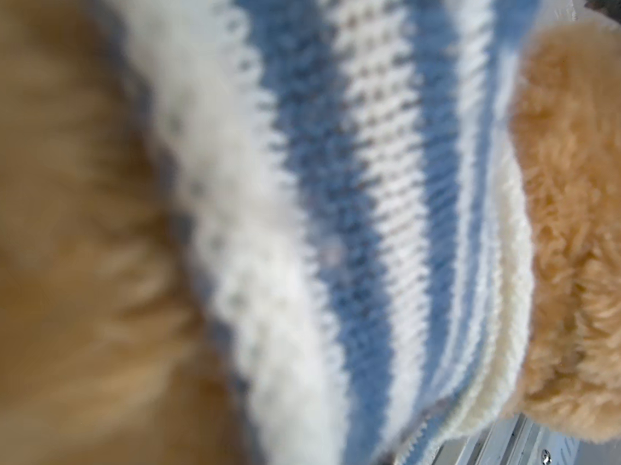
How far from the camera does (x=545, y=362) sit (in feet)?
0.28

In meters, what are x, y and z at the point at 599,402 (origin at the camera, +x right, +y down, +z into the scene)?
(0.070, 0.039, 0.086)

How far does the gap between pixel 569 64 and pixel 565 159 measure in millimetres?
20

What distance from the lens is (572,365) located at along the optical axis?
0.280 feet

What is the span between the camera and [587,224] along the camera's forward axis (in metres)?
0.08

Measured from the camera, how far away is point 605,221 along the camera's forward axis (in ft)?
0.27

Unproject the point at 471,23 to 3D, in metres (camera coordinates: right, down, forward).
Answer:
(0.022, -0.027, 0.050)

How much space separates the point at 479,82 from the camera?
5.3 centimetres

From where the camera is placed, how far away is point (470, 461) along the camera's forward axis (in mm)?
203

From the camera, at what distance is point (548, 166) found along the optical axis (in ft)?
0.25

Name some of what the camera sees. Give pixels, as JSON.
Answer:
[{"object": "shirt", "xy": [324, 141]}]

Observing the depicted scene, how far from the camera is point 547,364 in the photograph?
0.285 feet
